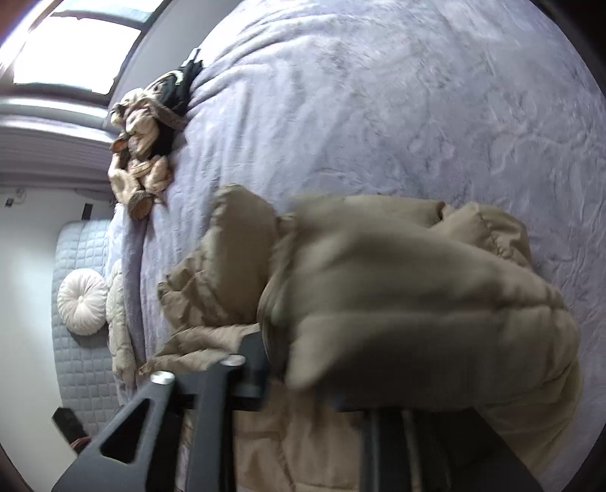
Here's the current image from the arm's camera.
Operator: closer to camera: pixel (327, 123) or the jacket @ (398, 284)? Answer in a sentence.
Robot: It looks like the jacket @ (398, 284) is nearer.
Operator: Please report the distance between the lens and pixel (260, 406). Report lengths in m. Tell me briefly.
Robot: Roughly 0.063 metres.
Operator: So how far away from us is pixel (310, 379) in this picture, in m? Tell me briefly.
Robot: Approximately 0.063 metres.
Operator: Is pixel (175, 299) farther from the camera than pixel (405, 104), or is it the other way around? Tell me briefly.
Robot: pixel (175, 299)
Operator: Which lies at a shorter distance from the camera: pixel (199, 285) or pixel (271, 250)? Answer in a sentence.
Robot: Pixel (271, 250) is nearer the lens.
